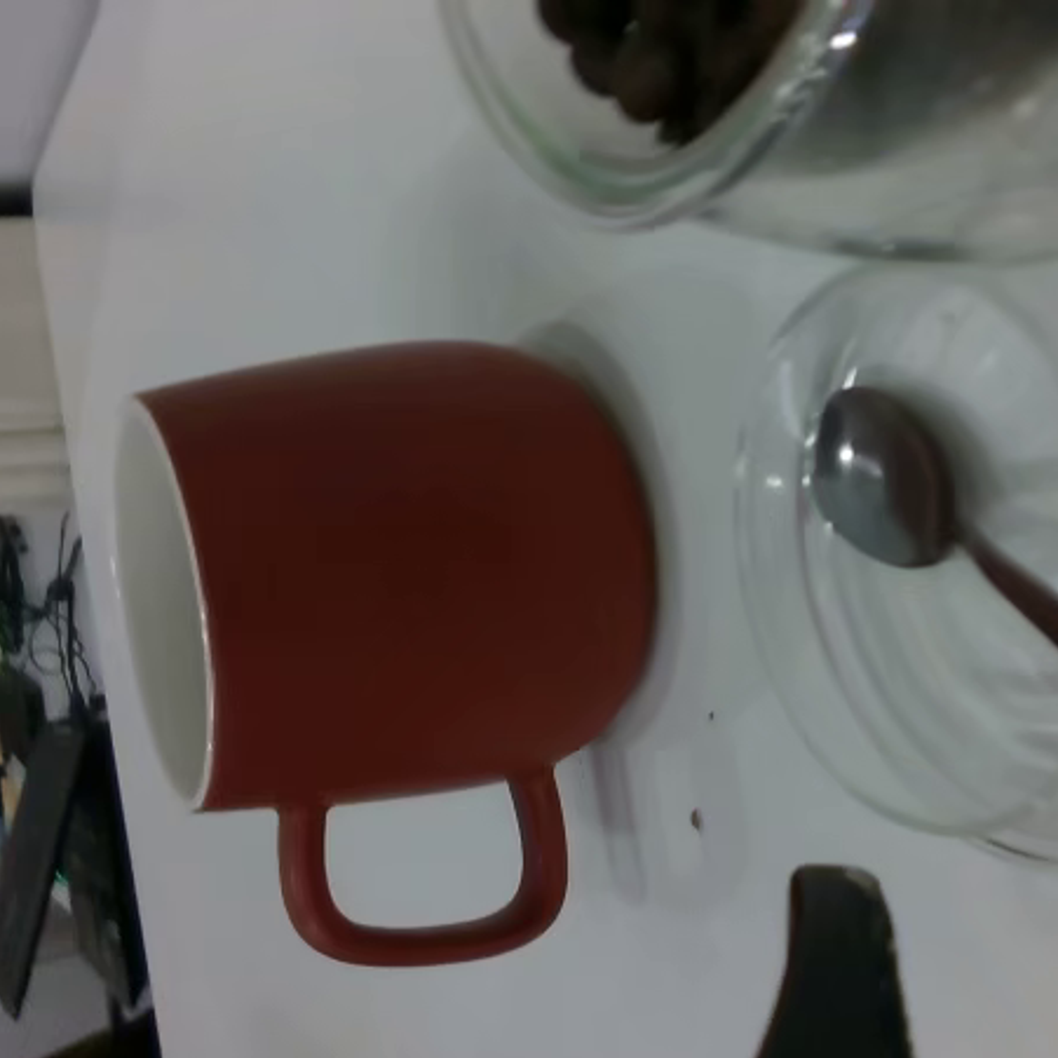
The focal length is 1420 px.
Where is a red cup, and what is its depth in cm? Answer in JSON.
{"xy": [385, 561], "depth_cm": 25.0}
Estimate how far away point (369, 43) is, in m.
0.37
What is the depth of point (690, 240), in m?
0.26
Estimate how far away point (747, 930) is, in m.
0.28
